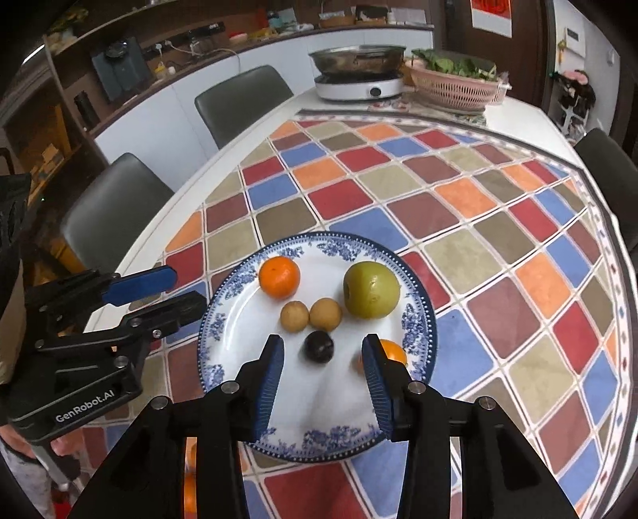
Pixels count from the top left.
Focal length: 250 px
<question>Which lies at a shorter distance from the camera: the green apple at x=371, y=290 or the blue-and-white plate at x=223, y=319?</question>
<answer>The green apple.</answer>
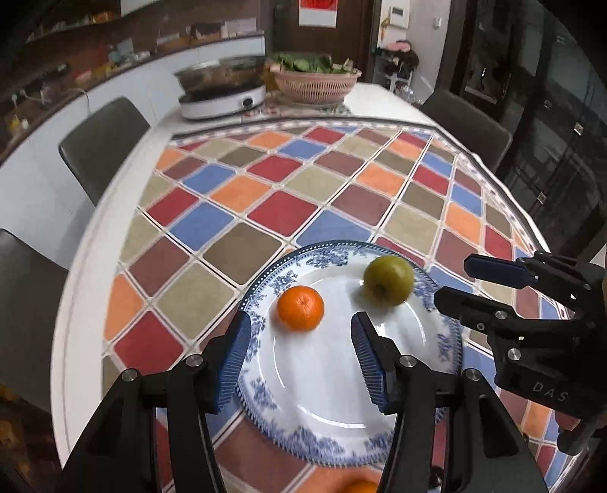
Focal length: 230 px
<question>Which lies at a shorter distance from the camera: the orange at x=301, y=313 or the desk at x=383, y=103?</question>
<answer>The orange.</answer>
